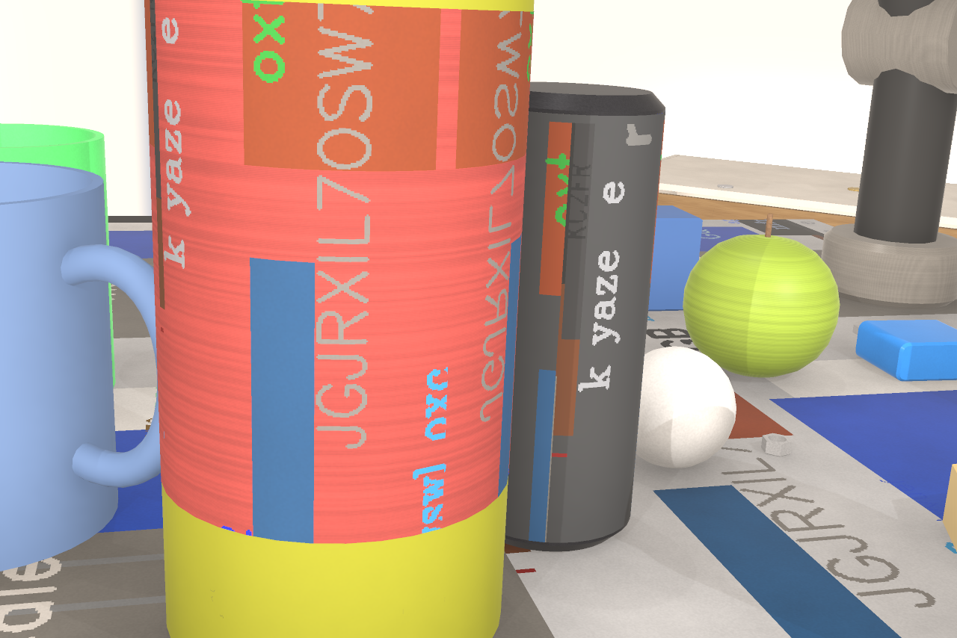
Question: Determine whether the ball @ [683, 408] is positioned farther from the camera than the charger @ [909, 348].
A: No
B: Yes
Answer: A

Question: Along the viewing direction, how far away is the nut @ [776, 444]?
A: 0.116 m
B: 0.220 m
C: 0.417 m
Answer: C

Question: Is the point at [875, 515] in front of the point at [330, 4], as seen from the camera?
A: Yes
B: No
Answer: B

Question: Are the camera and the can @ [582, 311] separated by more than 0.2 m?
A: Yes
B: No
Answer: A

